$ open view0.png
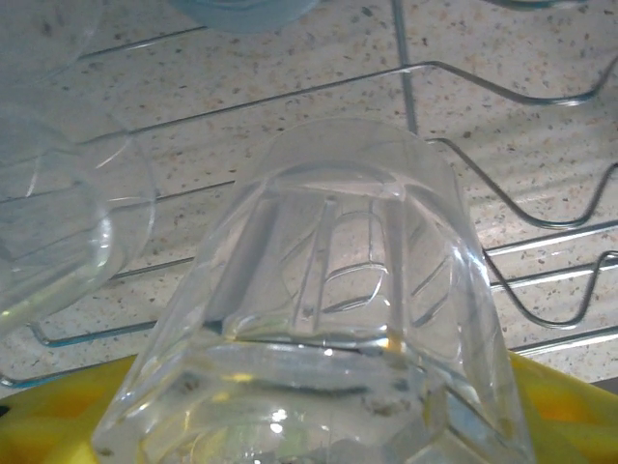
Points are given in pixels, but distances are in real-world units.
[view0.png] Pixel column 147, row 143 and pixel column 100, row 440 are 14.6 cm apart.
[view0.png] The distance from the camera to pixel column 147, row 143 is 17.9 cm.
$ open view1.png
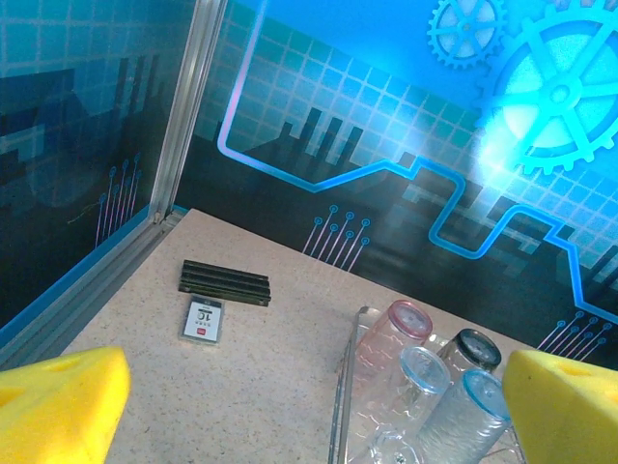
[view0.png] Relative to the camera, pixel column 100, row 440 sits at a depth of 6.2 cm.
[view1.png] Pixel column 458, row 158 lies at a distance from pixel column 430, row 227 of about 15.2 cm.
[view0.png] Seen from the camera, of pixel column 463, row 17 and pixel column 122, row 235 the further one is pixel column 122, row 235.
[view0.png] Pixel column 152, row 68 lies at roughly 16.8 cm from the camera.
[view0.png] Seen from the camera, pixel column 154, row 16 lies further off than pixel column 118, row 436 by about 9.3 cm.
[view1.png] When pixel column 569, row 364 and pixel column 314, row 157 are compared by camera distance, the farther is pixel column 314, row 157.
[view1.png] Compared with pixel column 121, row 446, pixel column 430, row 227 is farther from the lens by 39.9 cm.
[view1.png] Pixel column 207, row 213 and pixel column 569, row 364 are 78.7 cm apart.
